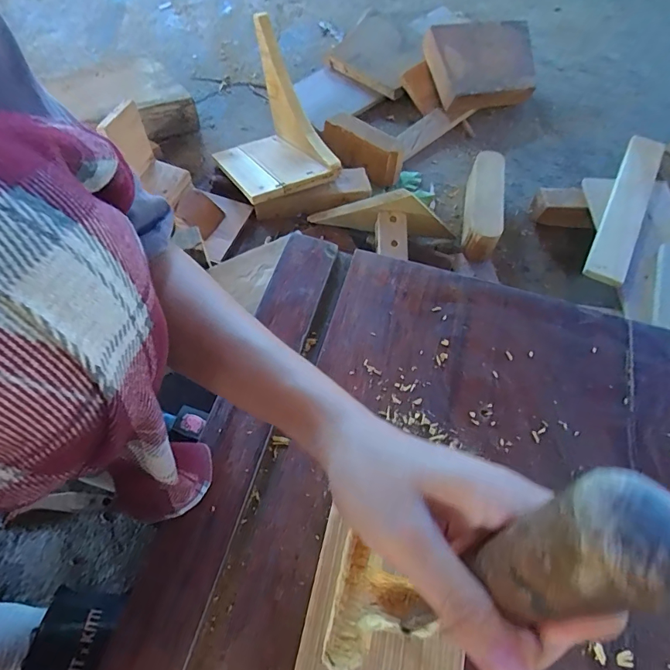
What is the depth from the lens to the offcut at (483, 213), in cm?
69.3
